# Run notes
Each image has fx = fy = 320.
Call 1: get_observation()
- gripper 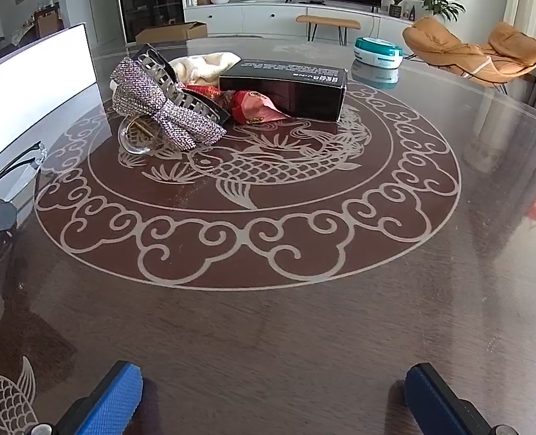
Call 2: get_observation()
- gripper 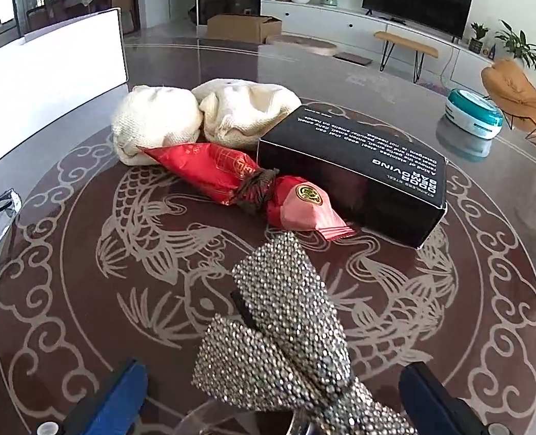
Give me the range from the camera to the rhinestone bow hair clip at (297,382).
Depth: 7.9 centimetres.

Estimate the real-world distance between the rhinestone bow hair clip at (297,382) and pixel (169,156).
Straight line: 13.3 centimetres.

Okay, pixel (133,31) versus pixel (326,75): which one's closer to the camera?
That would be pixel (326,75).

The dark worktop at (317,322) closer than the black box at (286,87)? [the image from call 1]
Yep

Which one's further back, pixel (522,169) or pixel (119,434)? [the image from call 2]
Pixel (522,169), by depth.

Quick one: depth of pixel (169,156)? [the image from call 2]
Estimated at 16.5 centimetres.

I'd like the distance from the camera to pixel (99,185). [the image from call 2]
19.3 centimetres, roughly.

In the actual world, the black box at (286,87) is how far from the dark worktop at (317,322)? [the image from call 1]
19.3 centimetres

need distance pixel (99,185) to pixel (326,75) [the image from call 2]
30.2 centimetres

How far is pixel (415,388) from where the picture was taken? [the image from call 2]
Approximately 8.2 centimetres.

